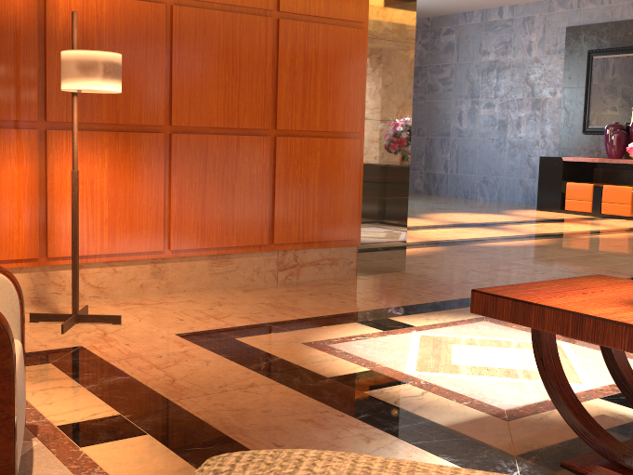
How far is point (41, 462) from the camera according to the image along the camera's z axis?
8.43 ft

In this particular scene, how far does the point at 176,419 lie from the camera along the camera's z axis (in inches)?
118

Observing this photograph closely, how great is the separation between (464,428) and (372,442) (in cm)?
39

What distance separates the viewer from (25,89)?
15.3 ft

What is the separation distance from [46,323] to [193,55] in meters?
1.95

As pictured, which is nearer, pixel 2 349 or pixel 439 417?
pixel 2 349

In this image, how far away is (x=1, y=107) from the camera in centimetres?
459

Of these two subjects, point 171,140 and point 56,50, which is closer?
point 56,50

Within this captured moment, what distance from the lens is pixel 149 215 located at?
5196 mm

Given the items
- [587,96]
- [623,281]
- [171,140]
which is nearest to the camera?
[623,281]

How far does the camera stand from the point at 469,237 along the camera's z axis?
9156mm

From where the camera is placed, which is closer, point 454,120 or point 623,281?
point 623,281

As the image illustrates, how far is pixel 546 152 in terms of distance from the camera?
14042 mm

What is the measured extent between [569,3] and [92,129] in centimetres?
1067

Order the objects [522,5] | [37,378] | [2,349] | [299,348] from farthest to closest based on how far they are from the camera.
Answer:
[522,5] → [299,348] → [37,378] → [2,349]

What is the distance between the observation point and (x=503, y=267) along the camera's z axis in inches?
276

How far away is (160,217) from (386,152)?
6.43 ft

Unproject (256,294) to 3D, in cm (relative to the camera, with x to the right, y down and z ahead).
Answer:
(-40, 38, 546)

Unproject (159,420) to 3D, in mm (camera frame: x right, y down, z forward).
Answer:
(-571, 665, 2985)

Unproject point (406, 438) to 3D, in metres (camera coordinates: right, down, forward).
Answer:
(0.32, 0.70, 2.90)

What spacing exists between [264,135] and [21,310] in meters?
3.18

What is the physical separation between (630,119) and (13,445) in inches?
479

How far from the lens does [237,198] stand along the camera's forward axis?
5.57 meters
